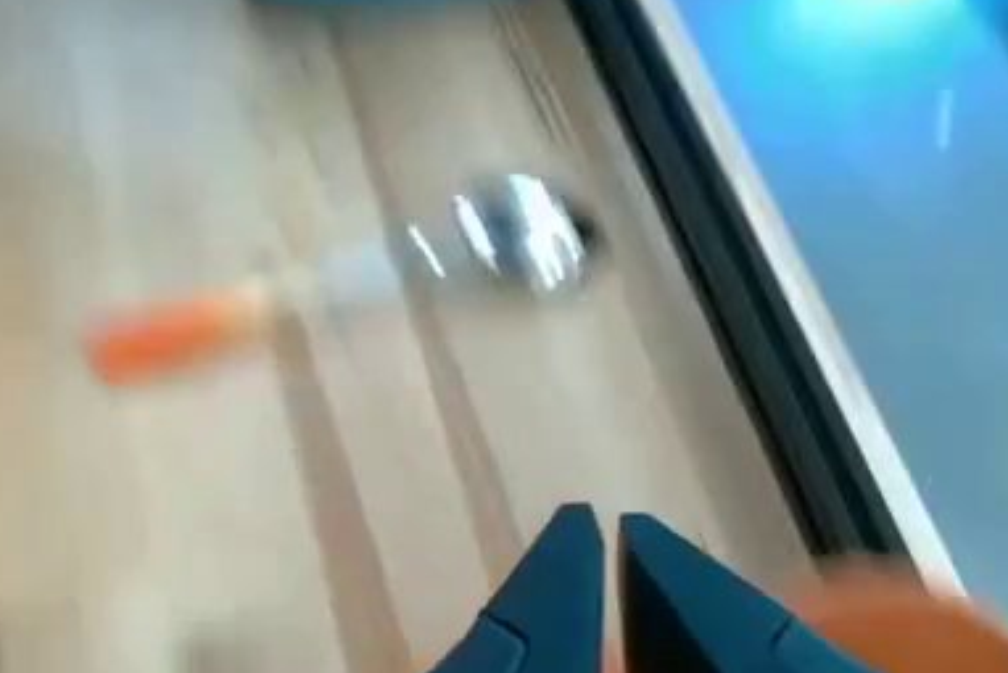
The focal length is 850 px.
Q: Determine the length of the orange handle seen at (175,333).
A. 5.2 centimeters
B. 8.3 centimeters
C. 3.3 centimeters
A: A. 5.2 centimeters
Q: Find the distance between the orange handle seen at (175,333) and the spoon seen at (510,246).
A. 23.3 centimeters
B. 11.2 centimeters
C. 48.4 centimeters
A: B. 11.2 centimeters
